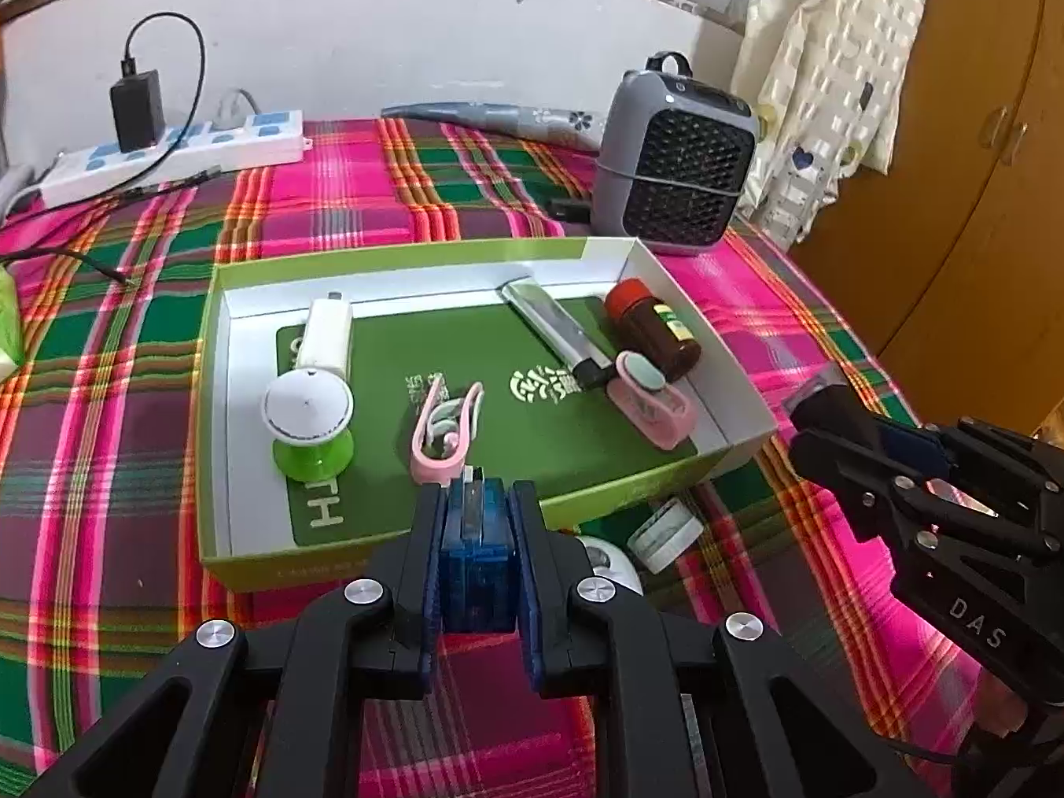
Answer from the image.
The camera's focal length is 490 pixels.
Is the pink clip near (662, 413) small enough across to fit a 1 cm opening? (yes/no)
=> no
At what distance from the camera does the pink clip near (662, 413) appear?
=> That's 20.7 cm.
